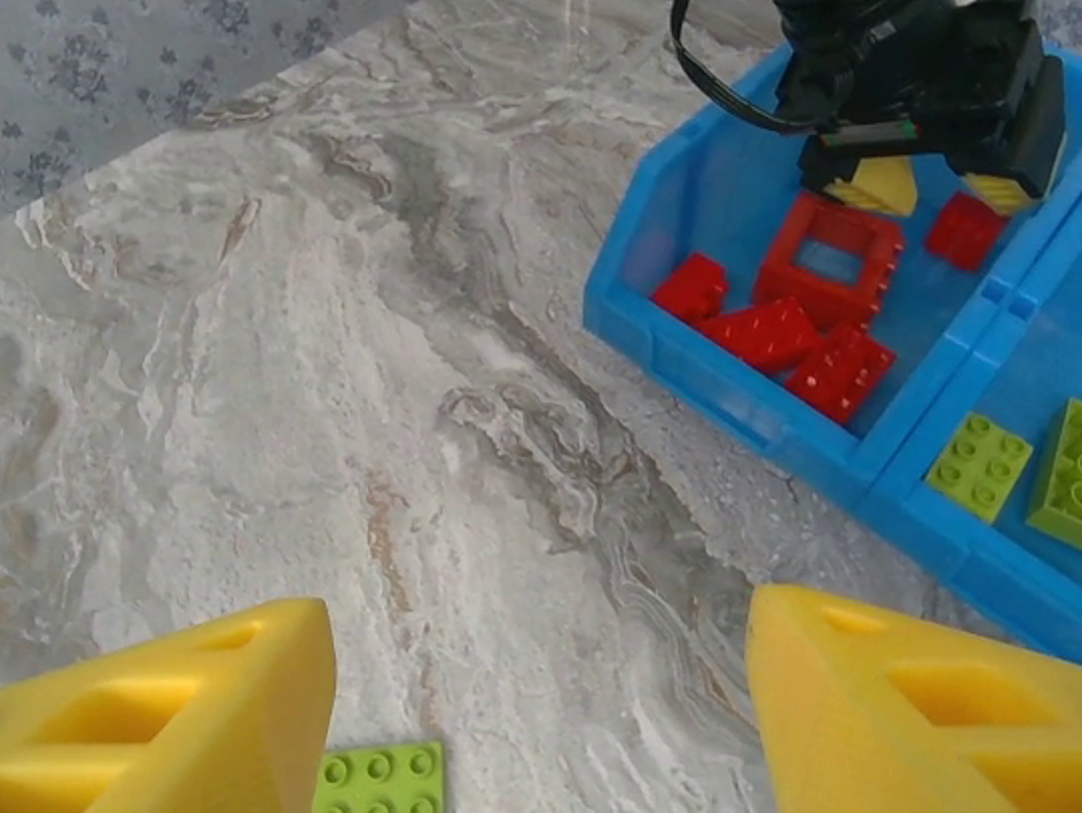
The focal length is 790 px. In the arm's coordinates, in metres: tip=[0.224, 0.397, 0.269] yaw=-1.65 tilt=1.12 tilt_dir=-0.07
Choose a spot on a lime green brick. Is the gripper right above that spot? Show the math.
Lime green brick: at (381, 779)
Where the gripper would land: below the image
Error right in the image ≈ -0.066 m
Error up in the image ≈ 0.023 m
Image right, in the arm's axes = (cos(yaw), sin(yaw)) = (cos(-1.65), sin(-1.65)) = (-0.079, -0.997)
Image up, in the arm's axes = (-sin(yaw), cos(yaw)) = (0.997, -0.079)
Move = error right · image right + error up · image up = -0.066 · (-0.079, -0.997) + 0.023 · (0.997, -0.079) = (0.028, 0.064) m
New position = tip + move = (0.224, 0.397) + (0.028, 0.064) = (0.252, 0.461) m
Distance to move = √(0.028² + 0.064²) = 0.070 m
Lined up (within 0.02 m)? 0.070 ≥ 0.02, so no
